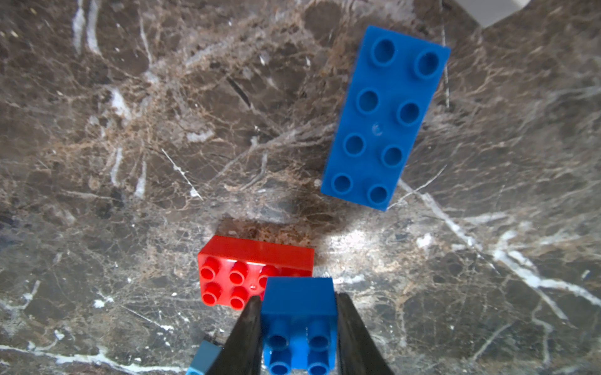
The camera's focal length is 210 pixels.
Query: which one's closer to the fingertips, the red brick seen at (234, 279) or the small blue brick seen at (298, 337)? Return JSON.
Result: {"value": "small blue brick"}
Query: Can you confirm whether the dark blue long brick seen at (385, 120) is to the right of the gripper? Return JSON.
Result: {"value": true}
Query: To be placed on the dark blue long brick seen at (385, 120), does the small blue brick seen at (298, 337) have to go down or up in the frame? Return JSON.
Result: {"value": "up"}
